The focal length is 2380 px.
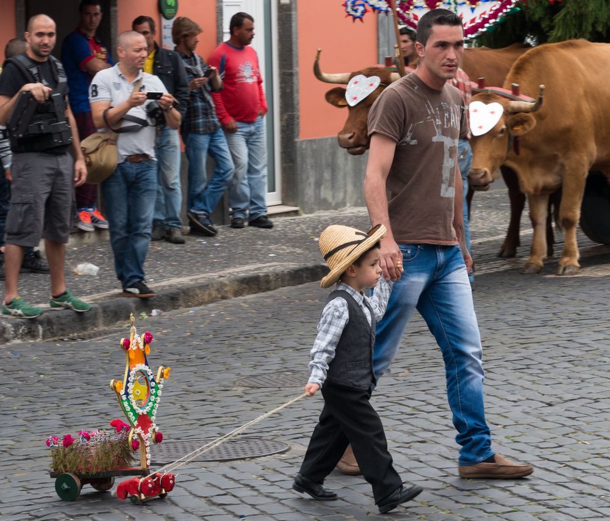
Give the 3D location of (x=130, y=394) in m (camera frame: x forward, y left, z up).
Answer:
(10.30, 0.76, -0.58)

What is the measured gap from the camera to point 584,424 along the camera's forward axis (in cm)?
1229

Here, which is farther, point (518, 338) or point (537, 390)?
point (518, 338)

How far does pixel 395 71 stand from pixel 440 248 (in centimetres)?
1042

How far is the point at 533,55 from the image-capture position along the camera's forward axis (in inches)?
878

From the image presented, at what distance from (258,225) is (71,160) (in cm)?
864

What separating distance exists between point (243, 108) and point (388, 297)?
1490 centimetres

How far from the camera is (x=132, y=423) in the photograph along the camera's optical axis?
10328 millimetres

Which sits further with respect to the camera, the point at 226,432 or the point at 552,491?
the point at 226,432

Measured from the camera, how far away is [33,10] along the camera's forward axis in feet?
82.0

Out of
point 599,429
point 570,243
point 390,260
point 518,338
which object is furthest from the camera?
point 570,243

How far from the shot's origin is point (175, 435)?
1245 centimetres

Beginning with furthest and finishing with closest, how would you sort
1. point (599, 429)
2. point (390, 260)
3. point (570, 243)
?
point (570, 243)
point (599, 429)
point (390, 260)

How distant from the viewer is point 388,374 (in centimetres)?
1475

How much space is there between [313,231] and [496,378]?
1224 centimetres

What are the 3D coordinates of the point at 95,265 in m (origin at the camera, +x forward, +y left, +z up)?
(21.61, 1.90, -0.04)

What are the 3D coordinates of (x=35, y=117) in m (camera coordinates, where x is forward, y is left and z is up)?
(17.06, 1.94, 1.02)

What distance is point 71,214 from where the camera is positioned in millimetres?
17828

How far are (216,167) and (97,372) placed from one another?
9.84 metres

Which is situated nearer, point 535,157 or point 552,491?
point 552,491

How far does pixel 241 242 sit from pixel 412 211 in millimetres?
13587

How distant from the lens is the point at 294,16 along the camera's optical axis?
28406mm

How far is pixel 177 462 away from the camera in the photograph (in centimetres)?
1103
